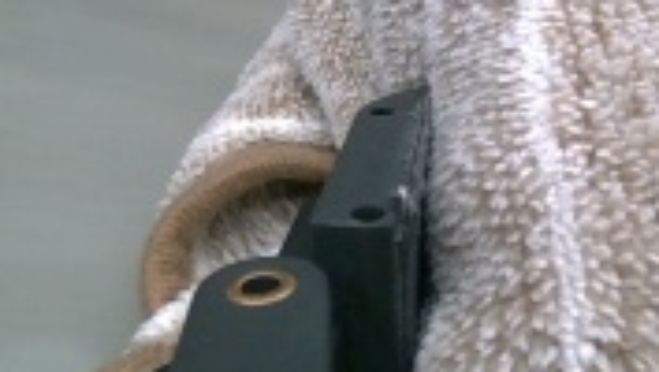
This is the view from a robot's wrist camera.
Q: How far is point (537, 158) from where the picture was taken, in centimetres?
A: Close to 9 cm.
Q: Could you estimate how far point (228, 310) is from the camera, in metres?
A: 0.07 m from the camera.
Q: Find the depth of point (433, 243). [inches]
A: Somewhere near 4 in.
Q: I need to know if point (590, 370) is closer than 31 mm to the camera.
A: no
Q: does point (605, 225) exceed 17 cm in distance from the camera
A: no
